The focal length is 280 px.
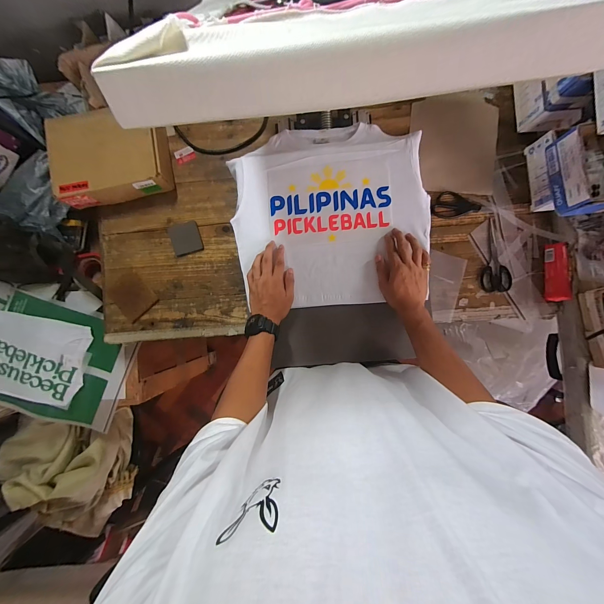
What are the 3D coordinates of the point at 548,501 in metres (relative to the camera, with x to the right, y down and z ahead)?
(0.180, 0.145, 0.203)

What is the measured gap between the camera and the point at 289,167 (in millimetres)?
598

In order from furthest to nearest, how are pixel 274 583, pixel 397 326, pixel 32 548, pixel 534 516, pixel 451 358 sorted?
pixel 32 548, pixel 397 326, pixel 451 358, pixel 534 516, pixel 274 583

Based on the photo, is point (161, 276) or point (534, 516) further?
point (161, 276)

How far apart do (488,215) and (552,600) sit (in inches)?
29.13

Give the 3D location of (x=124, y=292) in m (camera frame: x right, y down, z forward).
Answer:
(-0.469, -0.024, 0.738)

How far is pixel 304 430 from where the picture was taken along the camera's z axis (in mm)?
302

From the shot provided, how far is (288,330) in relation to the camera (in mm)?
594

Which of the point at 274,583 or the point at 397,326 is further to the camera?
the point at 397,326

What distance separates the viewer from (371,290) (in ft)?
1.875

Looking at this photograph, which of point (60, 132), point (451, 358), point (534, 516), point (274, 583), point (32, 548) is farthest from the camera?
point (32, 548)

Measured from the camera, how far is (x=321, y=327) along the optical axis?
0.586 m

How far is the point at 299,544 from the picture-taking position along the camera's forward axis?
18.0 cm

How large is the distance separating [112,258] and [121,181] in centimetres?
20.2

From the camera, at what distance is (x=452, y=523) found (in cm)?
18.1

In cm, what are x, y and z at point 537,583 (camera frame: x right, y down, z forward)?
(12.8, 15.2, 15.1)

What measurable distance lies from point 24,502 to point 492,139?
1.729 metres

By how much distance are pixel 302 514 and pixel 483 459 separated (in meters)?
0.178

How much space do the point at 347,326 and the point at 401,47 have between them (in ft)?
1.459

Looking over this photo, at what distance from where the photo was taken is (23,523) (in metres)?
0.974

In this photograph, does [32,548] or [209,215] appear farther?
[32,548]

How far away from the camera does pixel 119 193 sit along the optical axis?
69.5 cm

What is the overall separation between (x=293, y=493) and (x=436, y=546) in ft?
0.327
